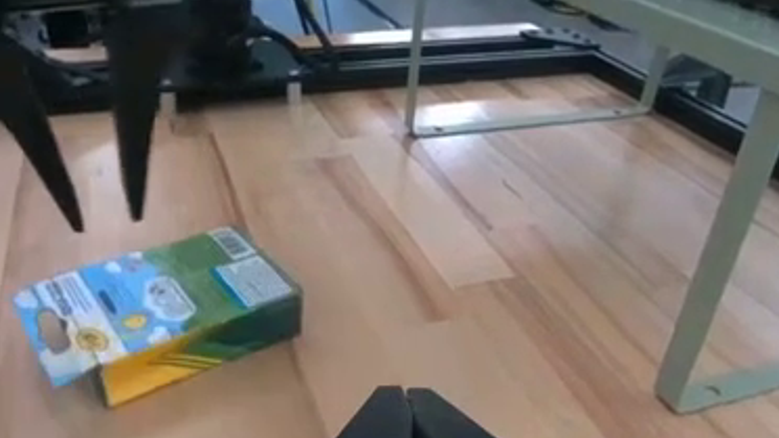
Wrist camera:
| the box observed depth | 29.5 cm |
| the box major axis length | 11.2 cm |
